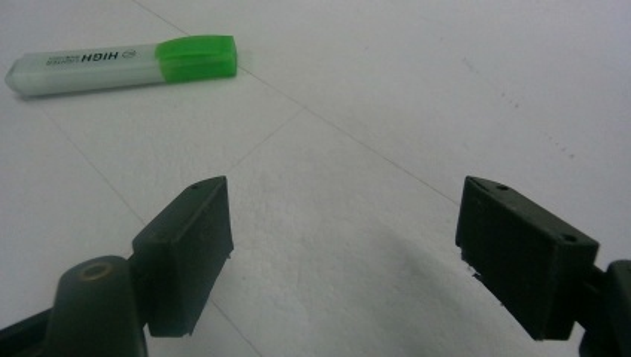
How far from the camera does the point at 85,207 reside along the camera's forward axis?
0.140 metres

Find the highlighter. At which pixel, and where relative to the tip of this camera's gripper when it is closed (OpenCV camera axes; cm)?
(122,63), offset (-11.2, -6.8, 6.0)

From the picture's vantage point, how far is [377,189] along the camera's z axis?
143mm

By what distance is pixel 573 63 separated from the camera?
0.185 metres

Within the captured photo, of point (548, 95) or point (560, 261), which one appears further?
point (548, 95)

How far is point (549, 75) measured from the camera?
0.180m

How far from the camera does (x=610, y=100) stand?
0.169 metres

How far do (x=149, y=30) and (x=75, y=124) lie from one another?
3.29 inches

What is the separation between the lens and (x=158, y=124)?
16.6 cm

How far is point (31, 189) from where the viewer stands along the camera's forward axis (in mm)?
146

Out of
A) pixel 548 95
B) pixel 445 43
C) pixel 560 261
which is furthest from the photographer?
pixel 445 43

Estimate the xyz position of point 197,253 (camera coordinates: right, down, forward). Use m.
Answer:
(-0.027, 0.017, 0.074)

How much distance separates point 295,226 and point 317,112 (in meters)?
0.065

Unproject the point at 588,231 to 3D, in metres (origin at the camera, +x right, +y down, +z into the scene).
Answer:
(0.111, 0.022, 0.130)

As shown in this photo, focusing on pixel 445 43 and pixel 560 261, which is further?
pixel 445 43

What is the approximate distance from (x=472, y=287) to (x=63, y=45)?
26.7 cm

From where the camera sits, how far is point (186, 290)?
69 millimetres

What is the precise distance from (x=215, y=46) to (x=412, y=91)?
110 mm
